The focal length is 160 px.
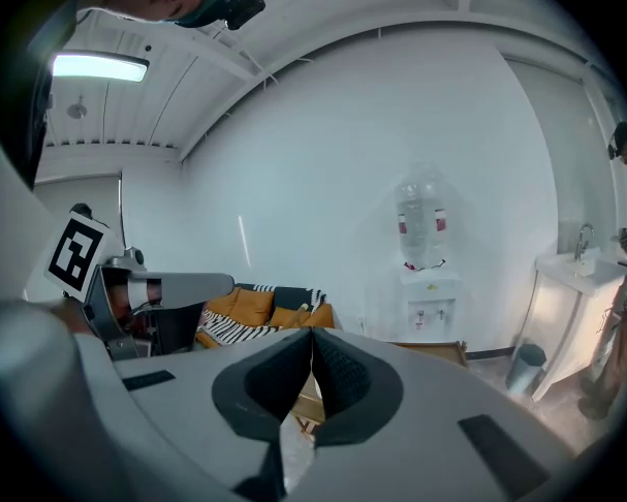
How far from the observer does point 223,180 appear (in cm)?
161.6

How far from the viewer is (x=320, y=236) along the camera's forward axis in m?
1.178

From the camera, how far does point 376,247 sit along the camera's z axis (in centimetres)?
100.0

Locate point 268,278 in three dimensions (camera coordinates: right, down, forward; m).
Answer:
(-0.460, 0.278, 1.531)

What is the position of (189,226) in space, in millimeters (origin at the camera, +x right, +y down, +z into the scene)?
(-2099, -416, 2214)

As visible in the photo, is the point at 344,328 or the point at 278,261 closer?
the point at 344,328

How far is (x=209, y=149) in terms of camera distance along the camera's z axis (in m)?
1.688

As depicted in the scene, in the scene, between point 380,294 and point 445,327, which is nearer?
point 445,327

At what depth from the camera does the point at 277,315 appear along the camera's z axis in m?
1.286

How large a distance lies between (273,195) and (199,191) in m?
1.503

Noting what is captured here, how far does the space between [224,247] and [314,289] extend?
1.298 metres

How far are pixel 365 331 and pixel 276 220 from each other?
1199 mm

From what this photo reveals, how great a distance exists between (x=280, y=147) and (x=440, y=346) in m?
1.654

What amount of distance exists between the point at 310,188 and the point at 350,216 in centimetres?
37.9

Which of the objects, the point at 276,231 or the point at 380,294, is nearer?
the point at 380,294

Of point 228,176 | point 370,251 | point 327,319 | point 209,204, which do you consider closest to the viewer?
point 370,251

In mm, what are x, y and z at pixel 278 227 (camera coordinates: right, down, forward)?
(-310, -206, 1349)

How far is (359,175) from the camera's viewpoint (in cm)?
96.1

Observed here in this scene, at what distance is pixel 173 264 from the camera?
6.210 feet

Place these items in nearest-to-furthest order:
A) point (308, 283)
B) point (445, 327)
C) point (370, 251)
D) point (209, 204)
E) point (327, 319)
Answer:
point (445, 327) < point (370, 251) < point (327, 319) < point (308, 283) < point (209, 204)

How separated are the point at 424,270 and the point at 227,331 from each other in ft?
5.203

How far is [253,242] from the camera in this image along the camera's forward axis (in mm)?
1535

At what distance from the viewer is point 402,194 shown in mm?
712
